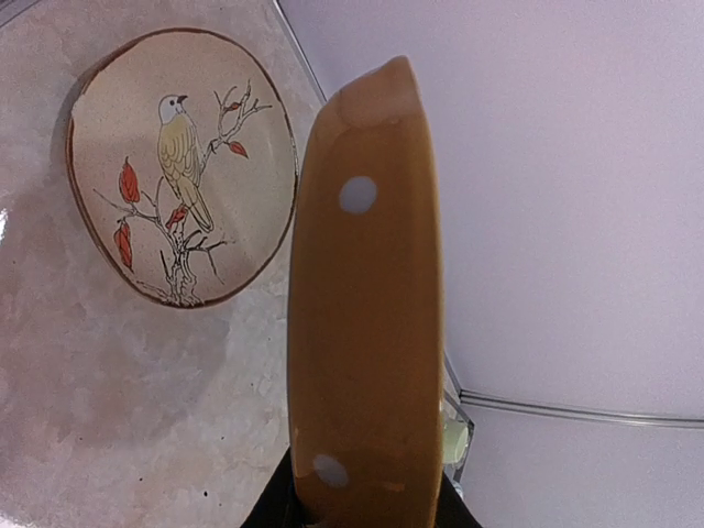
lens-to-point at x=188, y=63 distance ... 24.4 centimetres
which farther the point at x=101, y=136 vs the point at x=119, y=371 ... The point at x=119, y=371
the point at x=101, y=136 distance from the point at x=136, y=503 ... 26.0 centimetres
the point at x=504, y=292 distance from lens ... 60.7 centimetres
distance camera to the point at x=347, y=462 ... 6.1 centimetres
front-most of the point at x=136, y=503, the point at x=674, y=367 ... The point at x=136, y=503
the point at x=119, y=371 ↔ the point at x=674, y=367 distance ... 88.2 centimetres
